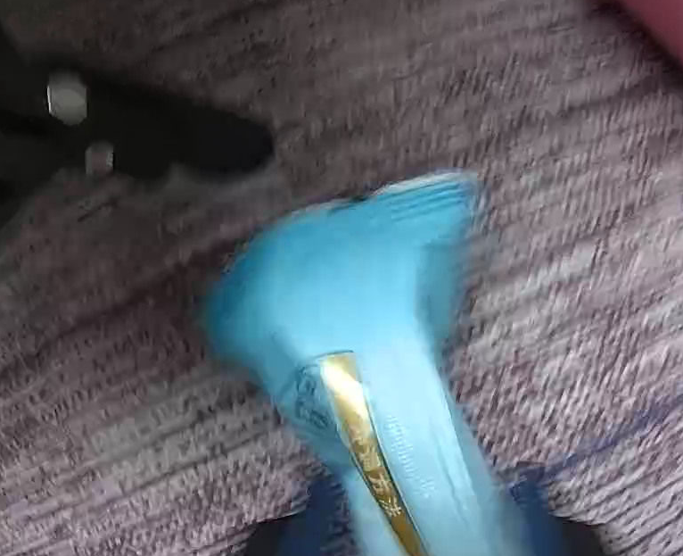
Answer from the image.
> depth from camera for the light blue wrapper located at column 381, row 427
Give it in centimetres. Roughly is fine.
8 centimetres
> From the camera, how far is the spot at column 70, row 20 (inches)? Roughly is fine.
7 inches
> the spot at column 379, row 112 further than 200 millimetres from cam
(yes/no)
No
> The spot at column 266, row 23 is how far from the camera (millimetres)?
155 millimetres
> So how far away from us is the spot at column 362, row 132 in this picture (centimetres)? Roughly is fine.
14 centimetres
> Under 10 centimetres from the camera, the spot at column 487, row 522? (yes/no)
Yes
